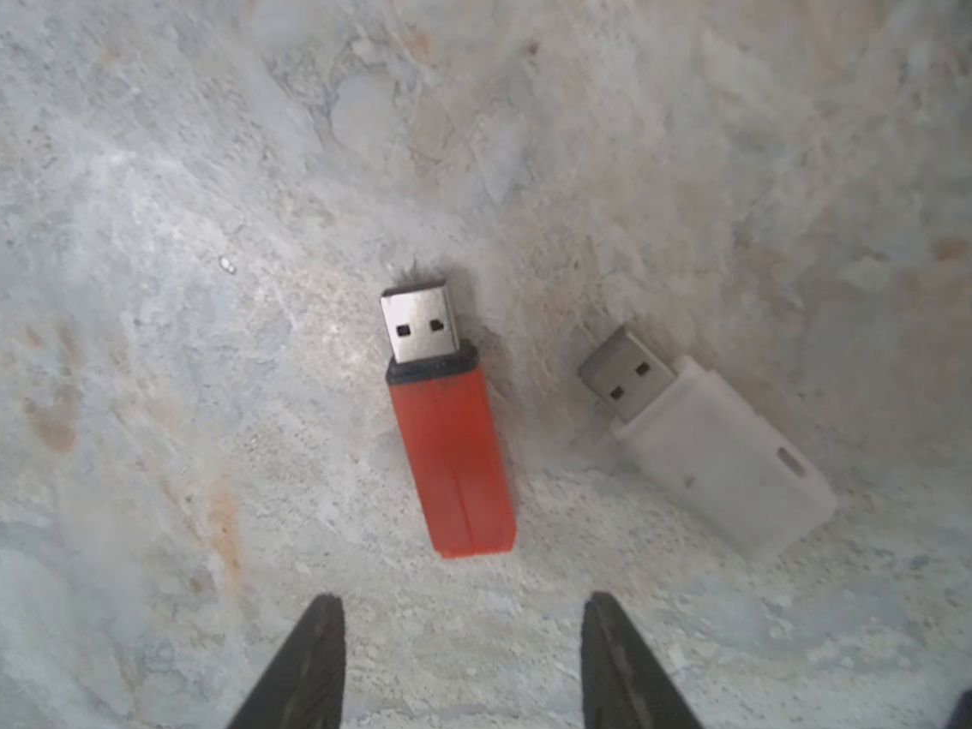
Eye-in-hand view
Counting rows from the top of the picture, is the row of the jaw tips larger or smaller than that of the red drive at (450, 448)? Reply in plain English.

The row number is larger for the jaw tips.

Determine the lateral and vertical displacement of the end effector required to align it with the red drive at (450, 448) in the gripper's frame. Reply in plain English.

The in-plane displacement between the gripper axis and the red drive at (450, 448) amounts to 0.3 cm left and 1.3 cm up.

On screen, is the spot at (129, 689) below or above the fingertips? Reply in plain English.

In the 2D image, the spot at (129, 689) is below the fingertips.

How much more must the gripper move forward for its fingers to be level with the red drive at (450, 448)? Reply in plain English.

Counting only the direction the gripper points, the red drive at (450, 448) is ahead of the jaw tips by 2.4 cm.

